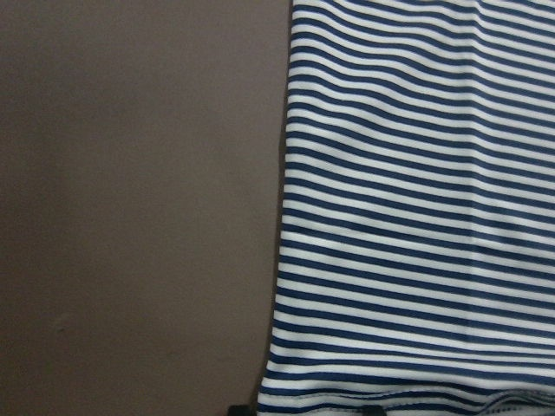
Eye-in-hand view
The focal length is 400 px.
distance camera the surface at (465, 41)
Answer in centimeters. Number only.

18.6

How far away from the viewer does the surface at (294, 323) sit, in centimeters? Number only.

16.1

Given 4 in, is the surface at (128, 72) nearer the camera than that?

no

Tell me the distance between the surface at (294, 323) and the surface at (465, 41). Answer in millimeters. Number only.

149

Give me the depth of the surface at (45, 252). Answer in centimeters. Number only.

15.6

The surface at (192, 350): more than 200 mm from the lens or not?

no

